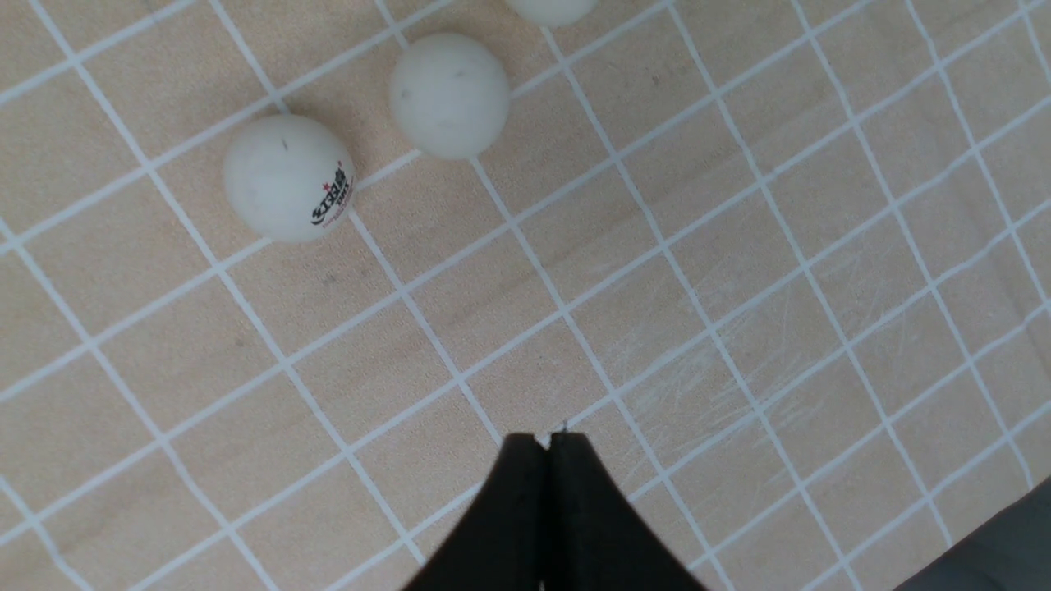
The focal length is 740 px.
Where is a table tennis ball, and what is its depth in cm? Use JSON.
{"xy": [286, 167], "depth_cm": 22.1}
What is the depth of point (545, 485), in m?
0.097
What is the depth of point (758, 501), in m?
0.308
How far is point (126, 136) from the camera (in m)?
0.245
